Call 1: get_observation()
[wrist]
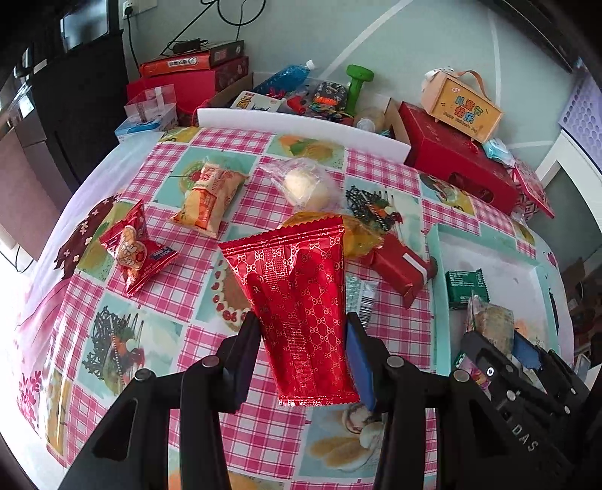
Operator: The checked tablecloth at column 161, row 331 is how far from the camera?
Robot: 18.6 centimeters or so.
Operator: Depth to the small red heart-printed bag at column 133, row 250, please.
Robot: About 17.8 centimeters.
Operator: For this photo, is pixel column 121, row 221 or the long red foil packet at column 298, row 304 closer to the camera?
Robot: It looks like the long red foil packet at column 298, row 304 is nearer.
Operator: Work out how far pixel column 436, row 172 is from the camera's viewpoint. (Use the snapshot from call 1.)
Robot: Looks like 40.3 centimeters.
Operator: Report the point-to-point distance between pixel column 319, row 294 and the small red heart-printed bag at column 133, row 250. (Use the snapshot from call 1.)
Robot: My estimate is 18.2 centimeters.
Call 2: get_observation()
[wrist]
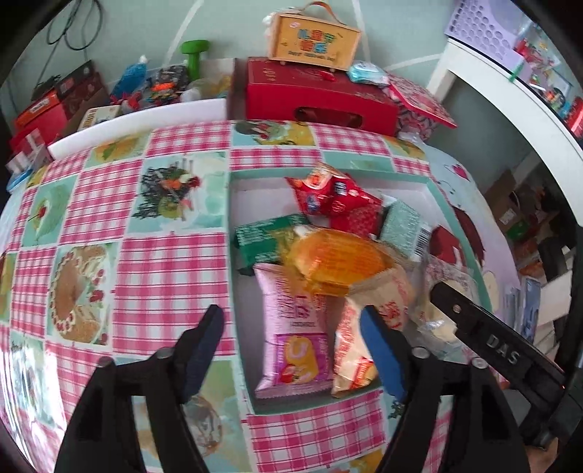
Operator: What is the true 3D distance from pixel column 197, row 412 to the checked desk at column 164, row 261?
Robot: Around 14.6 centimeters.
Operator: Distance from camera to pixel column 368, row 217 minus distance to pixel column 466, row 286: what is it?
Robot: By about 8.8 centimeters.
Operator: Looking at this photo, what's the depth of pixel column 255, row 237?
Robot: Roughly 19.3 centimeters.
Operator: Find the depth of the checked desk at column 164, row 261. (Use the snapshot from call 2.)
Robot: Depth: 19.7 centimeters.
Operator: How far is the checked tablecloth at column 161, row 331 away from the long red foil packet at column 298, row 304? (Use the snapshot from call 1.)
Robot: I'd say 15.8 centimeters.
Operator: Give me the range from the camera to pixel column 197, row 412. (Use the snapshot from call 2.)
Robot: Close to 14.0 centimeters.
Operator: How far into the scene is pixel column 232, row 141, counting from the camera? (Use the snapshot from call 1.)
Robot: Roughly 31.8 centimeters.
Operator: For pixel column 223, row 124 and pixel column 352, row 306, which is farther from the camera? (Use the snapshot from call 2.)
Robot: Pixel column 223, row 124 sits farther back.
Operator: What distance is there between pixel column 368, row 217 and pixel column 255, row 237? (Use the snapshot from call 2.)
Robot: 13.2 centimeters or so.
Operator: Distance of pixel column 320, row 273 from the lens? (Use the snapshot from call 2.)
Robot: That's 15.3 centimeters.
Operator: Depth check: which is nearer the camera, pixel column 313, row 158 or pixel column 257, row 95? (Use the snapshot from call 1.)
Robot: Pixel column 313, row 158, by the look of it.
